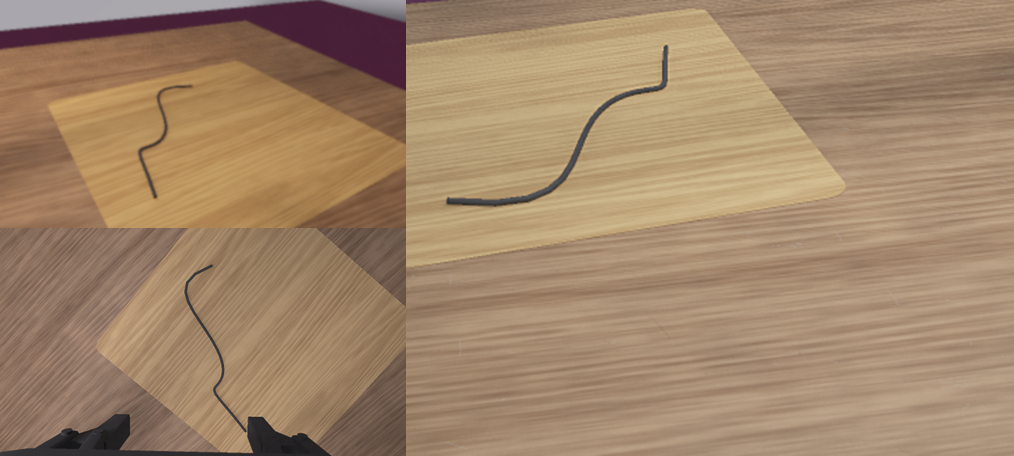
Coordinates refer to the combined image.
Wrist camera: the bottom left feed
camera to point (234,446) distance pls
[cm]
It's 42.7 cm away.
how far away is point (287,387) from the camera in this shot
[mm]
Its depth is about 416 mm.
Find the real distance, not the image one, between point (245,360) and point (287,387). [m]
Roughly 0.096 m in a straight line.
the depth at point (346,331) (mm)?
It's about 406 mm away.
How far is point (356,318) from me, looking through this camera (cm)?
I'd say 40.4 cm.
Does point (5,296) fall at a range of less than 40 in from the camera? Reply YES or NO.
YES
